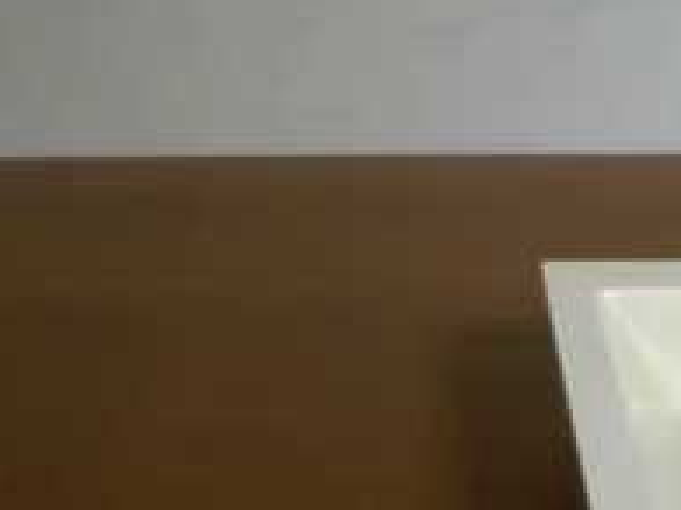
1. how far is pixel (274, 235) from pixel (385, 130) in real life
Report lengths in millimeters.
104 mm
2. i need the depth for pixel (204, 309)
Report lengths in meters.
0.49 m
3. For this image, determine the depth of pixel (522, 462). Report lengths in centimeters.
39 cm
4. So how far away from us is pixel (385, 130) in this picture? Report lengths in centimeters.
61 cm
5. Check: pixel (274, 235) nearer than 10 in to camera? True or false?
false
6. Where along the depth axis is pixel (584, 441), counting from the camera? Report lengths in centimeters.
31 cm
